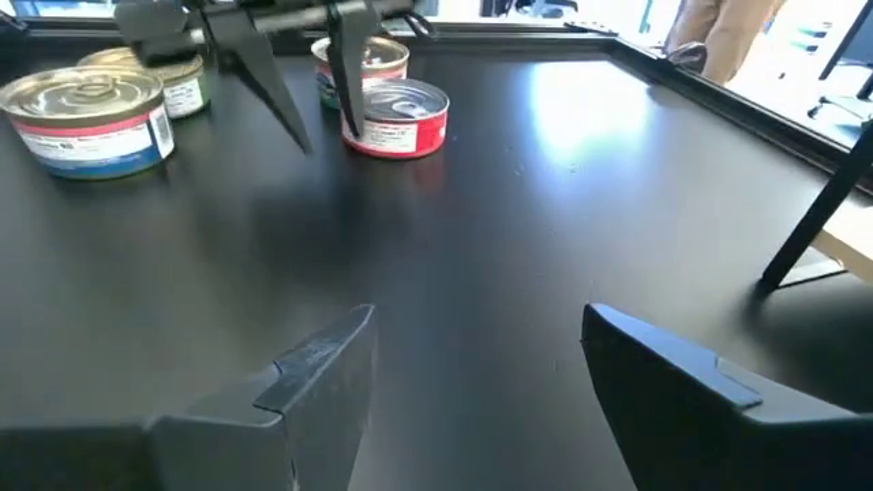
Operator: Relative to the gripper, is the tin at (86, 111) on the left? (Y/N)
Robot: Y.
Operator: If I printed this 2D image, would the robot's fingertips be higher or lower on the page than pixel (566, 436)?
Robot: Higher.
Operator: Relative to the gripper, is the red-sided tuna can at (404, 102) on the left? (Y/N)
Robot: Y.
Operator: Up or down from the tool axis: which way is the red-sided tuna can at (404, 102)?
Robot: Up.
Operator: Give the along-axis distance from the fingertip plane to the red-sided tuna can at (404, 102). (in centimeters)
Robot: 26.4 centimeters.
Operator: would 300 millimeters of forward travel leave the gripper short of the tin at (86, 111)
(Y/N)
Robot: N.
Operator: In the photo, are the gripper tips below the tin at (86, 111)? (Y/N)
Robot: Y.
